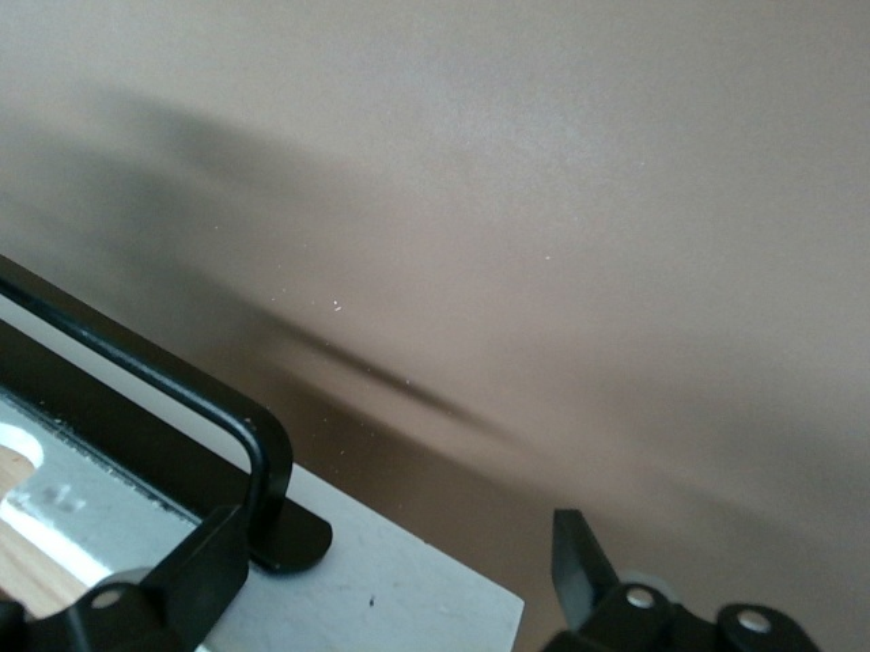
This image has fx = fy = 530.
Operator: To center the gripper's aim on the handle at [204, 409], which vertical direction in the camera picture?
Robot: up
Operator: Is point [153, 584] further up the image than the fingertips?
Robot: no
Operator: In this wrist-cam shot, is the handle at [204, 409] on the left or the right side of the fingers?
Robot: left
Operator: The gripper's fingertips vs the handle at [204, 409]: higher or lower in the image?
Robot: lower
